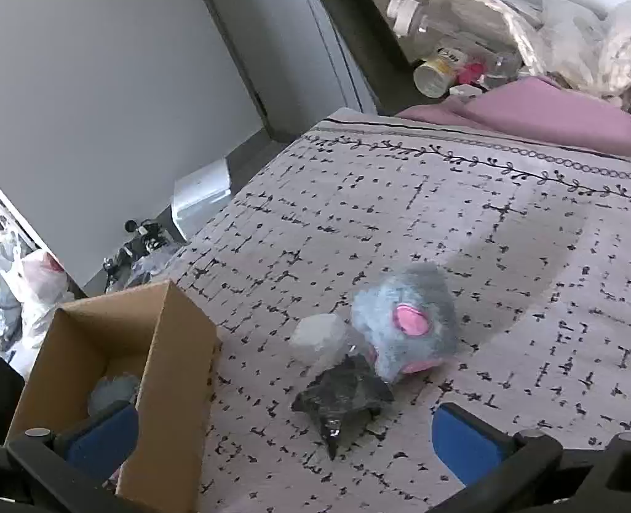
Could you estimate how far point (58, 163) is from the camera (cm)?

Point (58, 163) sits about 123.2 cm away.

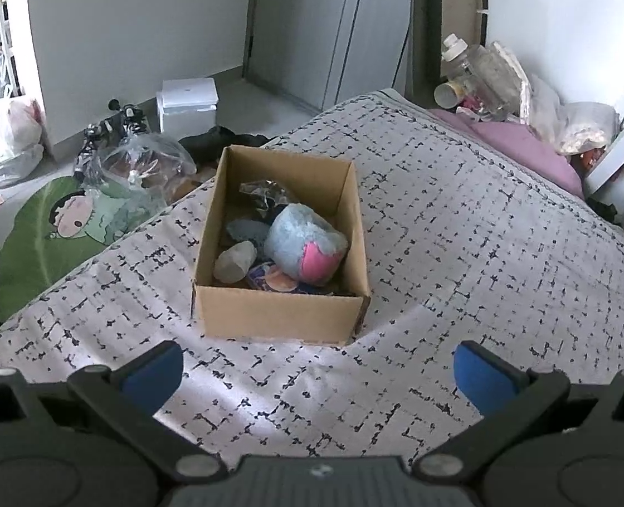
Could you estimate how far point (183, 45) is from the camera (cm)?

Point (183, 45) sits about 139.5 cm away.

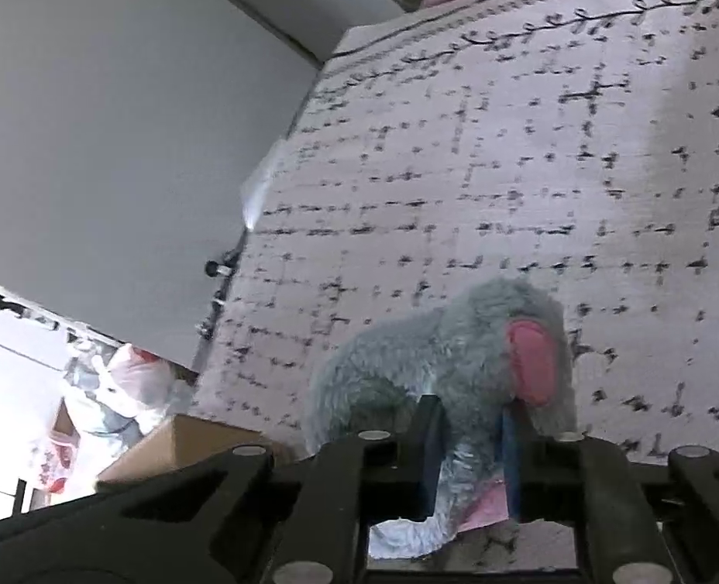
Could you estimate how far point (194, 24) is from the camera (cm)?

Point (194, 24) sits about 138.9 cm away.

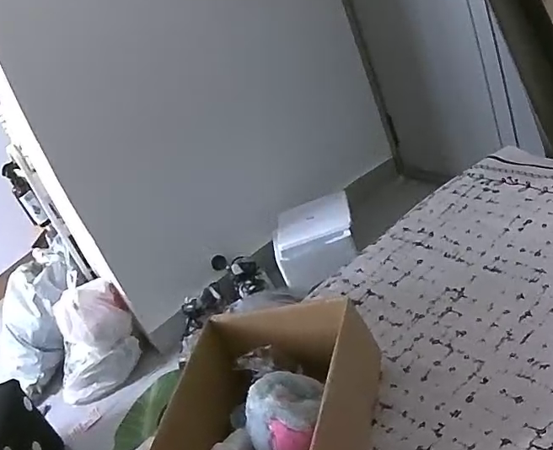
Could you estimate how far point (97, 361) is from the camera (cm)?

Point (97, 361) sits about 158.2 cm away.

